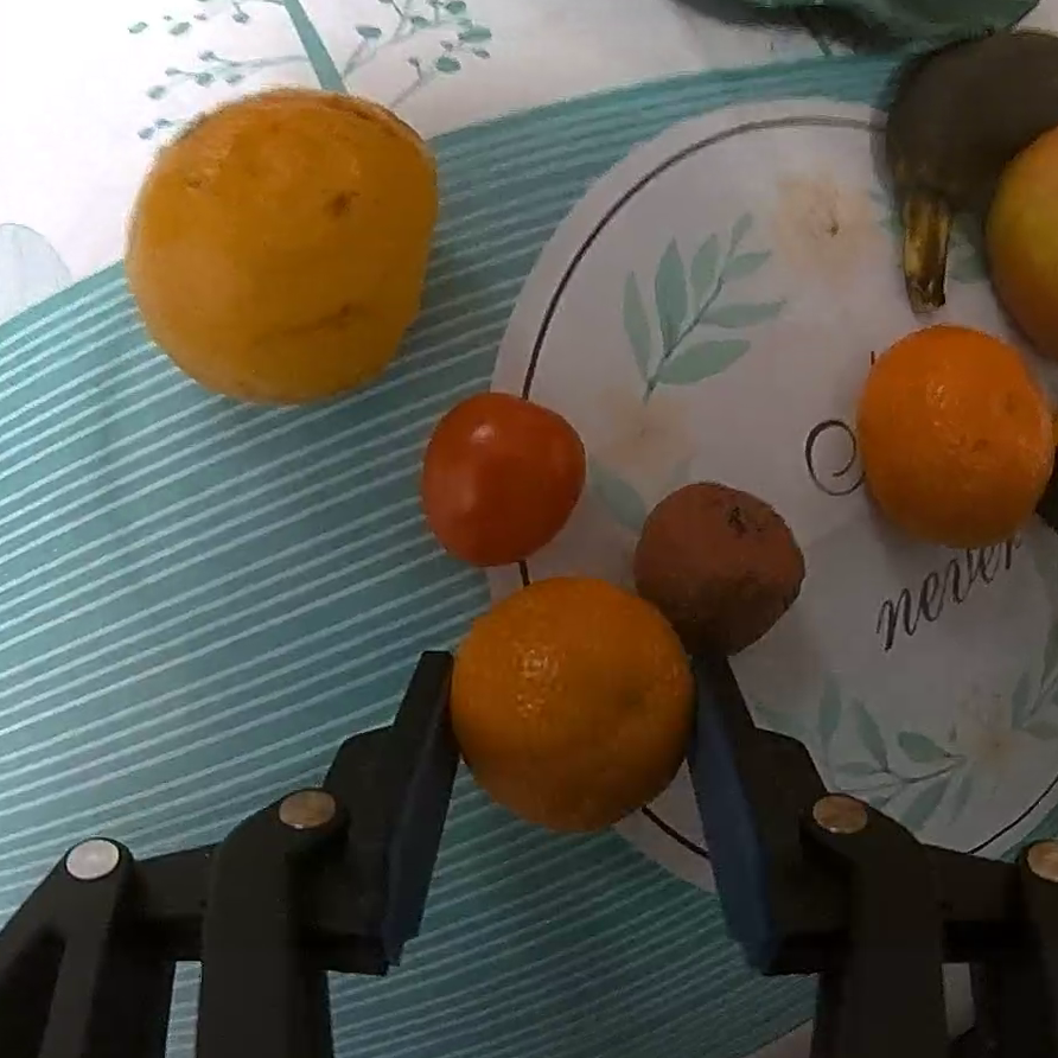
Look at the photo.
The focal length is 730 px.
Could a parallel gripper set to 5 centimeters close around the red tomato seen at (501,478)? Yes.
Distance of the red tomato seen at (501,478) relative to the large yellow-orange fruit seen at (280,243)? 5.0 centimeters.
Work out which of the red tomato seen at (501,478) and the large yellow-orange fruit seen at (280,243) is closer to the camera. The large yellow-orange fruit.
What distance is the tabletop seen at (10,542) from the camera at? 12.0 centimeters.
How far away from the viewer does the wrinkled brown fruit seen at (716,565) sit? 11.8 centimeters.
